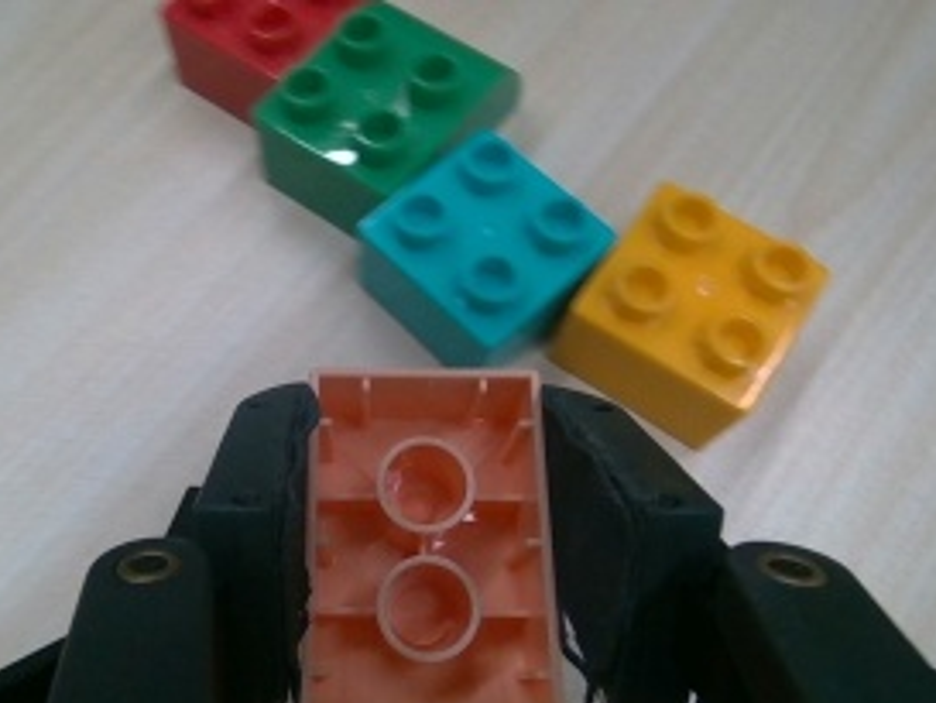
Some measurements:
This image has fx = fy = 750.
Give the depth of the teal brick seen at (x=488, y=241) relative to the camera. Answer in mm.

It's about 124 mm away.

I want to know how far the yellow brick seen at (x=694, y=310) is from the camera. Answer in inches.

4.7 in, roughly.

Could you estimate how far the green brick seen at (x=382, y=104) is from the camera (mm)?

The green brick seen at (x=382, y=104) sits about 133 mm away.

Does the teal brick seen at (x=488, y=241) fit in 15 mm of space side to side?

no

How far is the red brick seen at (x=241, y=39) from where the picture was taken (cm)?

About 14.1 cm.

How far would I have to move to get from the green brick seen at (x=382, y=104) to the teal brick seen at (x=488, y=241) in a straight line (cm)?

About 3.3 cm, straight-line.

